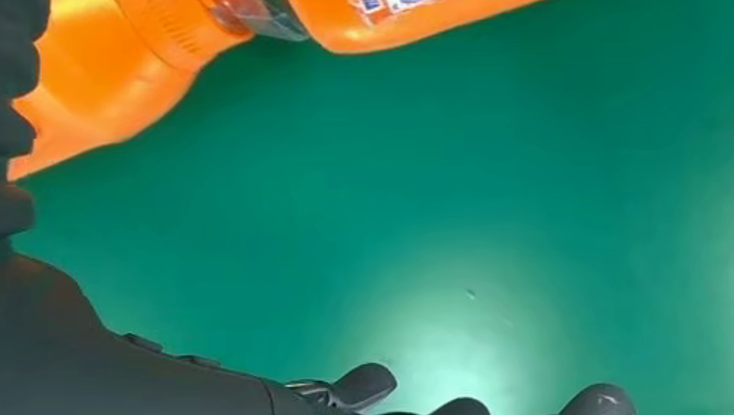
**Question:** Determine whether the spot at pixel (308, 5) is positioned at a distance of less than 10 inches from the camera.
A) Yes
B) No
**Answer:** A

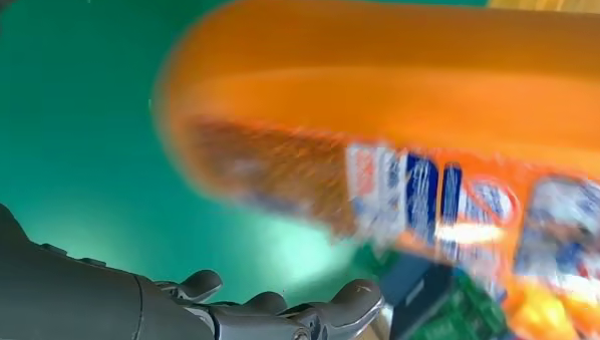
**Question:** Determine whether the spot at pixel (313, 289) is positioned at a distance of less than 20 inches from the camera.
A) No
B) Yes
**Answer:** A

